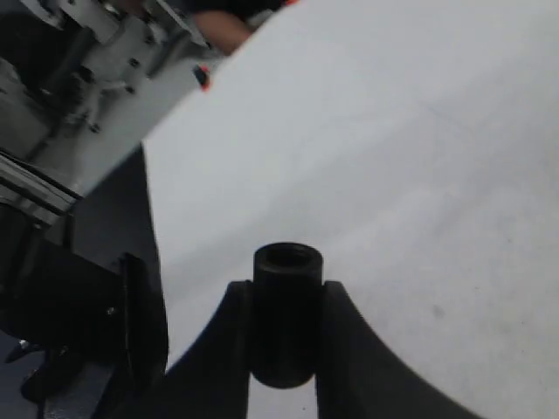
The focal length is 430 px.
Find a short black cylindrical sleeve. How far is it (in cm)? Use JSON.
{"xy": [287, 319], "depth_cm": 10.3}
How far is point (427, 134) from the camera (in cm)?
33.2
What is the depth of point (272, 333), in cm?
10.4
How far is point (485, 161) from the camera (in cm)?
29.1
